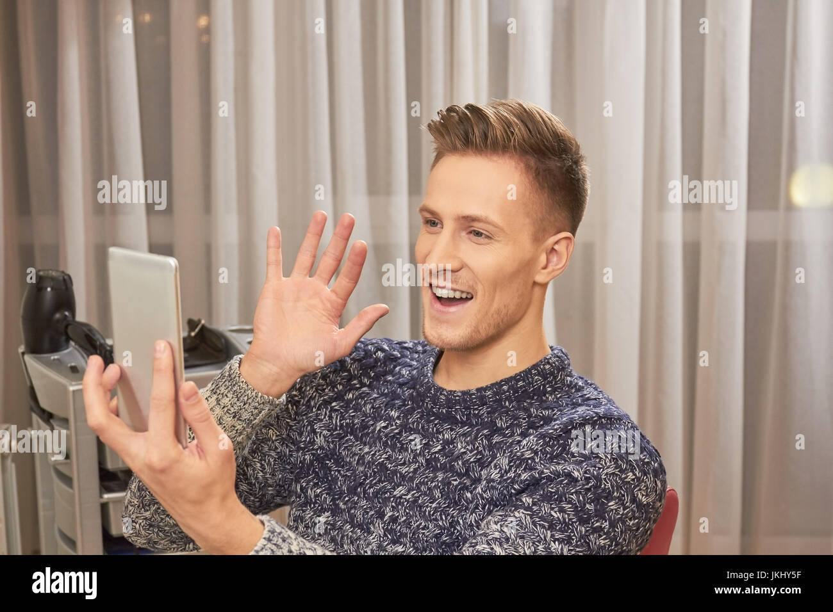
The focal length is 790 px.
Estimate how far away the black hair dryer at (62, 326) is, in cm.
174.3
